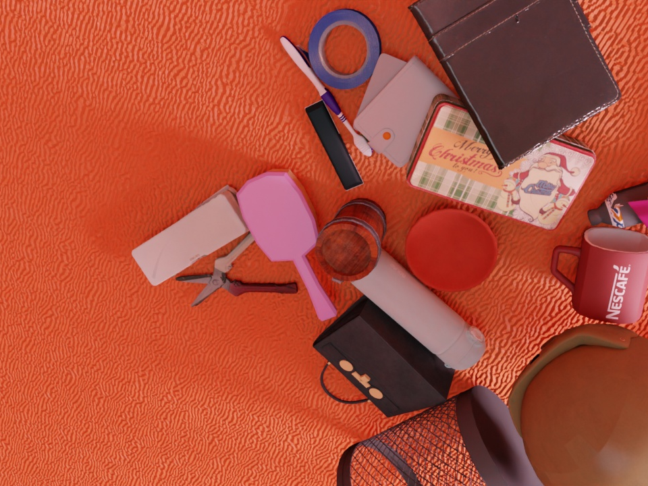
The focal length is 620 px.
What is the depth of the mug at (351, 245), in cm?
82.3
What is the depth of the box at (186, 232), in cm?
90.8
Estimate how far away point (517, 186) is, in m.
0.727
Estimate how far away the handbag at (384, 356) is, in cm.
94.2
